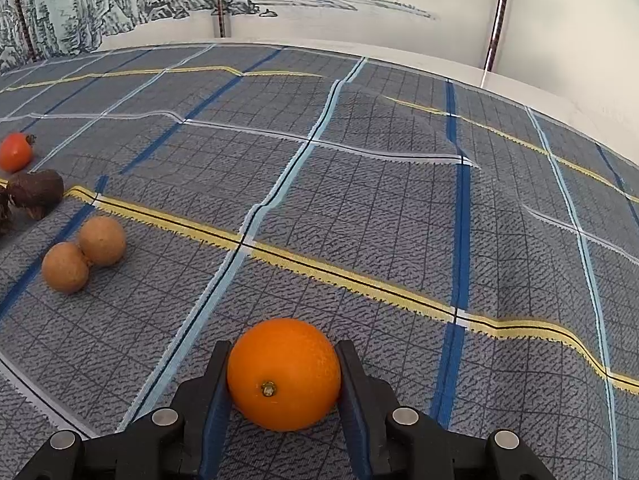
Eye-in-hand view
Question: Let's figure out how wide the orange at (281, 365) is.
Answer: 1.3 inches

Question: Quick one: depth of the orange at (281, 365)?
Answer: 3.6 inches

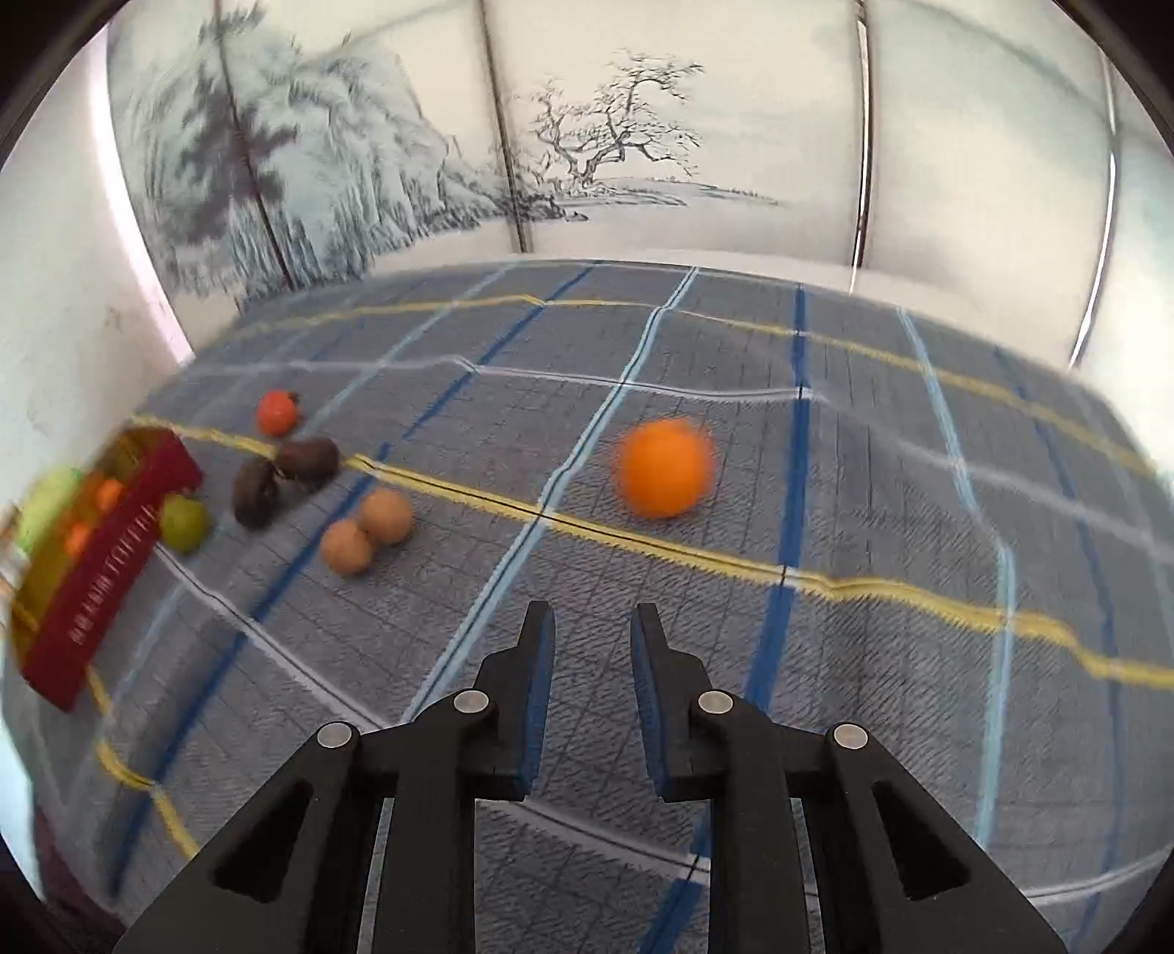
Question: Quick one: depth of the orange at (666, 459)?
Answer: 6.5 inches

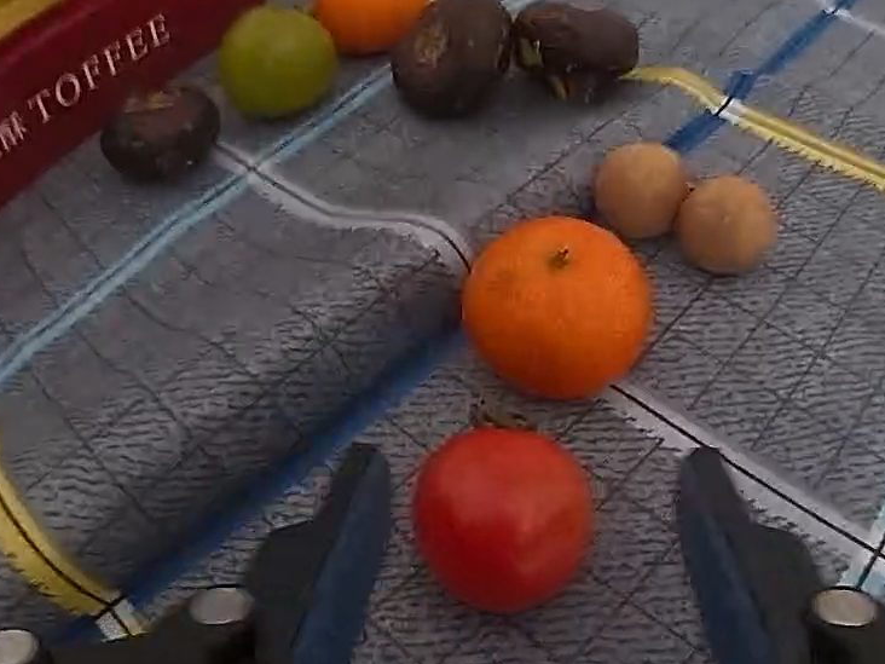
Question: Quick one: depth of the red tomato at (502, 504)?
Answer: 4.4 inches

